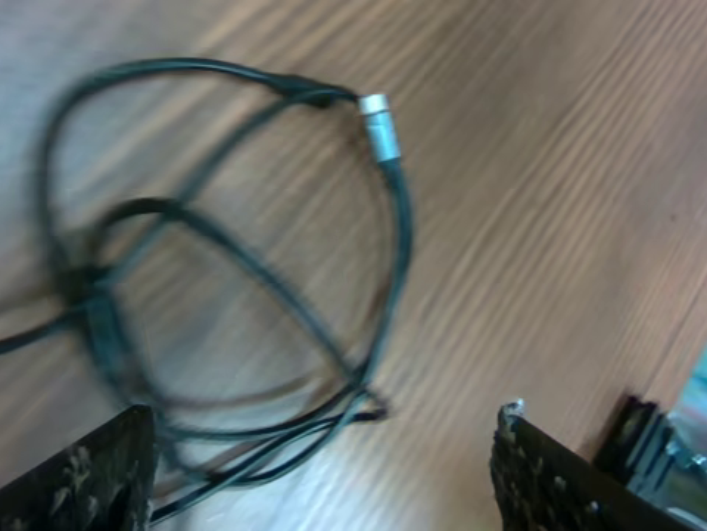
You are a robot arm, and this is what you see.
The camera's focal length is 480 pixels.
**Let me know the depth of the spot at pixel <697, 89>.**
around 37.5 centimeters

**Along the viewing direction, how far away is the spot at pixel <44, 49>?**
around 16.4 centimeters

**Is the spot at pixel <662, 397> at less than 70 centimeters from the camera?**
yes

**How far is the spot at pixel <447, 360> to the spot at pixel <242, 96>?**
around 17.7 centimeters

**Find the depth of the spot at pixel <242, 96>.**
around 20.1 centimeters

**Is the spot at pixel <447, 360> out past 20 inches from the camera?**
no

